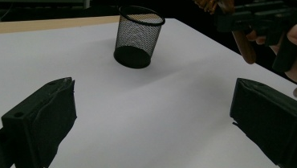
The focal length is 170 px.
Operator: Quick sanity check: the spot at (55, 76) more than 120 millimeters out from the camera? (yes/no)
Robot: yes
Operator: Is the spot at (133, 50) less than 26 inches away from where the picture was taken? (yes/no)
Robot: yes
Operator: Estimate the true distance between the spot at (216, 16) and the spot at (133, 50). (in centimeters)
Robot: approx. 15.7 centimeters
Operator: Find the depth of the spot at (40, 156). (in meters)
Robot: approx. 0.063 meters
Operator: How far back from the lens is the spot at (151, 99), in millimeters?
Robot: approx. 303 millimeters
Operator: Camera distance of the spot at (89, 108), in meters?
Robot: approx. 0.253 meters
